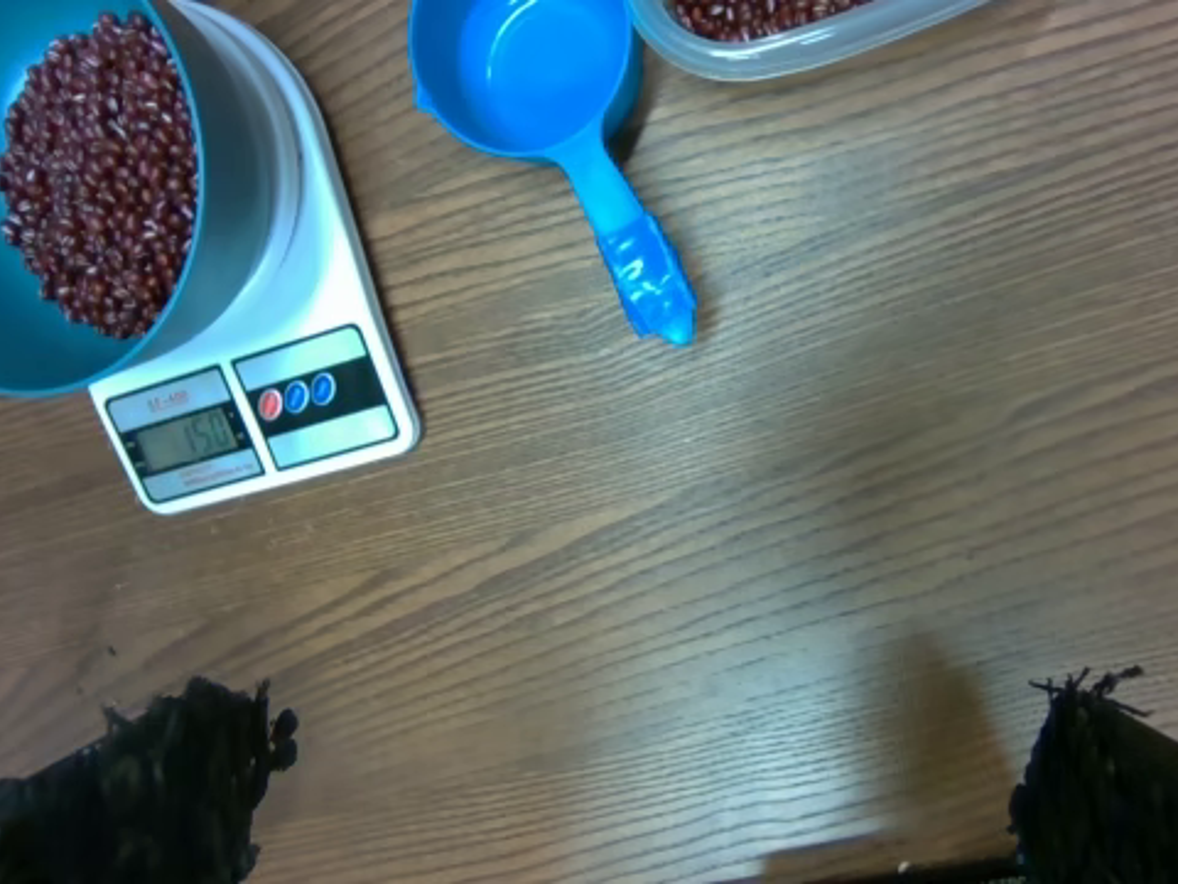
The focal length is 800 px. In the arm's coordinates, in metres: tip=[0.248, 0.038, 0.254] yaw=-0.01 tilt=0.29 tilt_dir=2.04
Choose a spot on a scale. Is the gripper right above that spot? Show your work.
Scale: pixel (266, 406)
Spot straight below the gripper: (742, 419)
Gap right in the image ≈ -0.219 m
Gap up in the image ≈ 0.002 m
Image right, in the arm's axes = (cos(yaw), sin(yaw)) = (cos(-0.01), sin(-0.01)) = (1.000, -0.010)
Image up, in the arm's axes = (-sin(yaw), cos(yaw)) = (0.010, 1.000)
Move = gap right × image right + gap up × image up = -0.219 × (1.000, -0.010) + 0.002 × (0.010, 1.000) = (-0.219, 0.004) m
Target = tip + move = (0.248, 0.038) + (-0.219, 0.004) = (0.029, 0.042) m
Length of the move = √((-0.219)² + 0.004²) = 0.219 m
Lined up (within 0.02 m)? 0.219 ≥ 0.02, so no
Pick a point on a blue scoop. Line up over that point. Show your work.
Blue scoop: pixel (523, 62)
Spot straight below the gripper: (742, 419)
Gap right in the image ≈ -0.097 m
Gap up in the image ≈ 0.151 m
Image right, in the arm's axes = (cos(yaw), sin(yaw)) = (cos(-0.01), sin(-0.01)) = (1.000, -0.010)
Image up, in the arm's axes = (-sin(yaw), cos(yaw)) = (0.010, 1.000)
Move = gap right × image right + gap up × image up = -0.097 × (1.000, -0.010) + 0.151 × (0.010, 1.000) = (-0.095, 0.152) m
Target = tip + move = (0.248, 0.038) + (-0.095, 0.152) = (0.153, 0.190) m
Length of the move = √((-0.095)² + 0.152²) = 0.179 m
Lined up before the move (within 0.02 m)? 0.179 ≥ 0.02, so no
